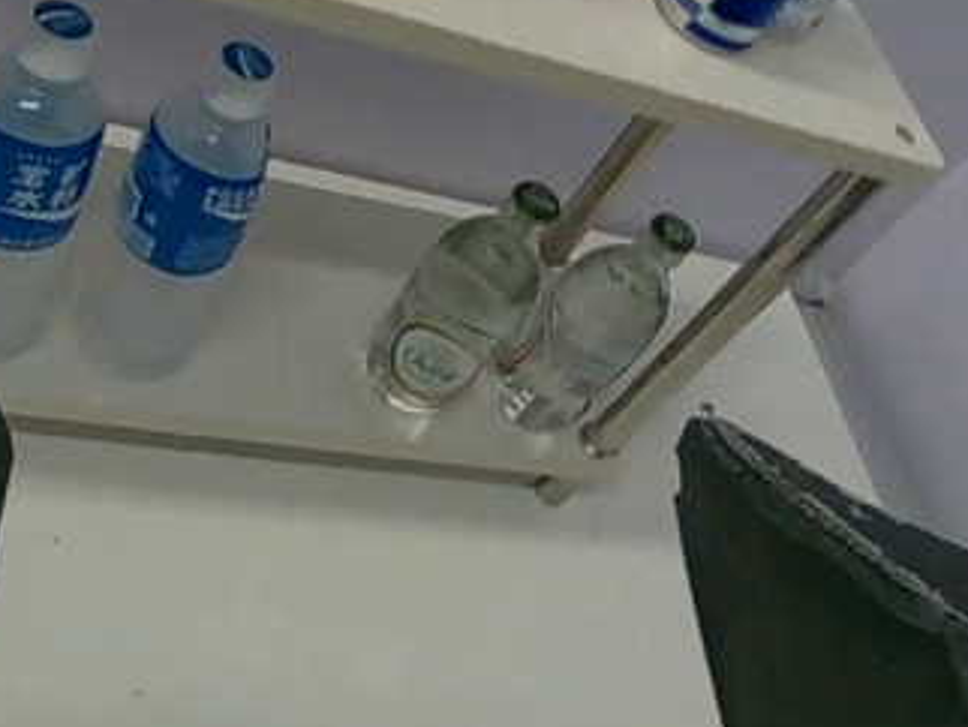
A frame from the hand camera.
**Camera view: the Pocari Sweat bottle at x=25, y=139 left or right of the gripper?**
That's left.

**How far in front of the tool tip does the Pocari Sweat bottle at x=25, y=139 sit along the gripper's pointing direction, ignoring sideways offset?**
It's 28.5 centimeters.

